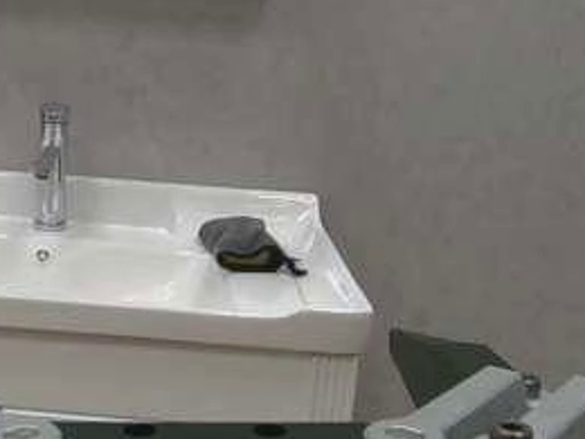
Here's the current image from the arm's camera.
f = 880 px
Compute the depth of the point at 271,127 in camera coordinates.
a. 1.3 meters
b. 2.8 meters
a
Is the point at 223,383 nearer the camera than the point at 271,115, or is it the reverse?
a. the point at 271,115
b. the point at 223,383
b
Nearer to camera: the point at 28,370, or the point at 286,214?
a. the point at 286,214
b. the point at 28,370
b
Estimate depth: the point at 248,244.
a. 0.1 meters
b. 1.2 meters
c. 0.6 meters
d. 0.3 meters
b
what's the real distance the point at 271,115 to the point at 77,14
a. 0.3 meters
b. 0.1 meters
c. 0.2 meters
a
